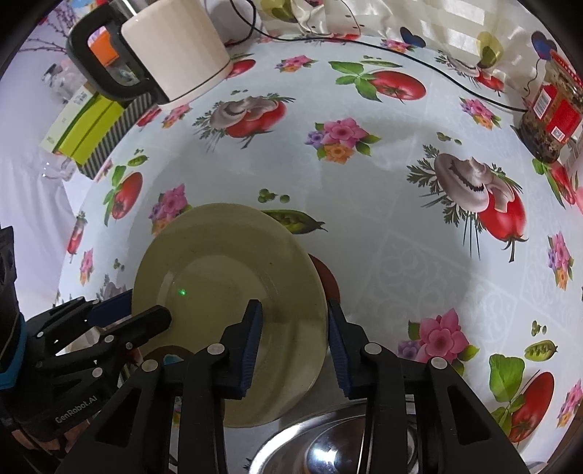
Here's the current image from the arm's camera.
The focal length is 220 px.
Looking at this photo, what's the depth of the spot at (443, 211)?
5.2 in.
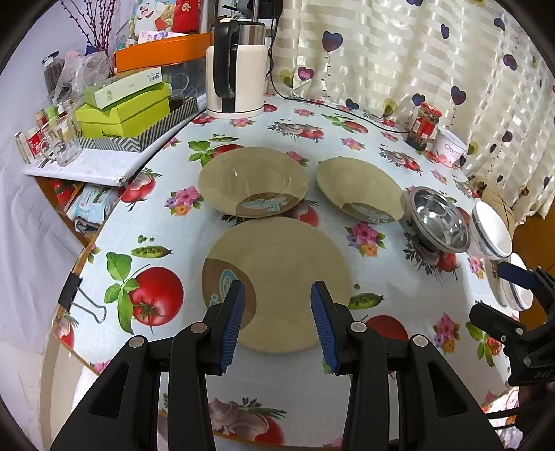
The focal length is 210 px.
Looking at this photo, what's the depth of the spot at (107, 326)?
6.3 in.
